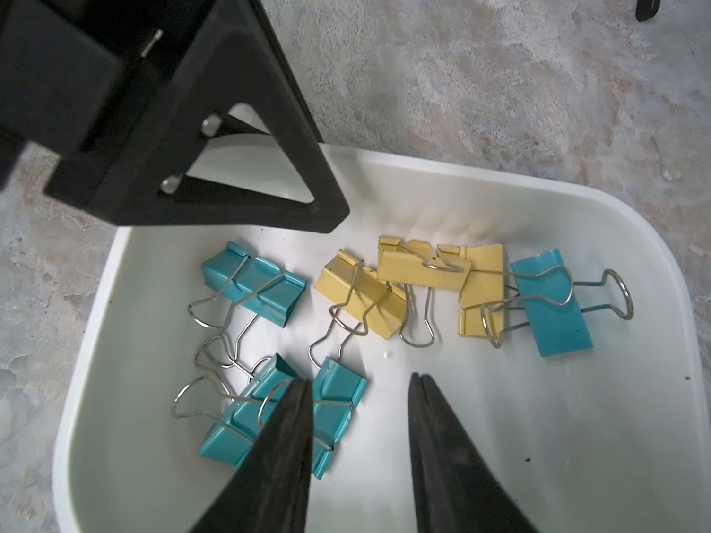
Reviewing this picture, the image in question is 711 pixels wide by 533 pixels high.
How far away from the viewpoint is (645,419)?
5.71 inches

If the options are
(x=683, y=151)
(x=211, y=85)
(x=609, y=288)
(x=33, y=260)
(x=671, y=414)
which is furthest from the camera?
(x=683, y=151)

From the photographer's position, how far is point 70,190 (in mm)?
77

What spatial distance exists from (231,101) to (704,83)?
38.3 centimetres

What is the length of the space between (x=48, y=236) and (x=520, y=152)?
321mm

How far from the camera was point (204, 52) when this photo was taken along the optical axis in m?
0.069

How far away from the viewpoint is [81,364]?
0.118m

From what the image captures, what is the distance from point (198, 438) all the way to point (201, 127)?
146 mm

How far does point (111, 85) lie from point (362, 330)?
0.150m

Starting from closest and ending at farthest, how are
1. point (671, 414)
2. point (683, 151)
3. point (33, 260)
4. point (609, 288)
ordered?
point (671, 414) < point (609, 288) < point (33, 260) < point (683, 151)

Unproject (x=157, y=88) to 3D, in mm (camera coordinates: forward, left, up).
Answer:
(70, 44, 37)

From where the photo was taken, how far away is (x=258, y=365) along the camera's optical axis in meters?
0.178

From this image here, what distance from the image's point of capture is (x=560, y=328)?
6.57 inches

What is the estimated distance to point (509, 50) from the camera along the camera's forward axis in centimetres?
25.7

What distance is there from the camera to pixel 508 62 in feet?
0.831

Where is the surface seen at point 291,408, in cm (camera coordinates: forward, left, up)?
(7.7, 1.5, -3.2)

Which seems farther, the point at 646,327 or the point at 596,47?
the point at 596,47

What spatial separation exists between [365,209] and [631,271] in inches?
5.01

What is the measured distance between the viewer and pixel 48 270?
0.647ft

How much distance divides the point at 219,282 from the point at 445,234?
13.1 cm

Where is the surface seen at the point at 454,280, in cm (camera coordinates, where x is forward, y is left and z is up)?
(18.0, -5.6, -0.7)

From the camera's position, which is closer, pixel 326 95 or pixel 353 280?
pixel 353 280

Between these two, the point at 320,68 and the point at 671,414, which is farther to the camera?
the point at 320,68
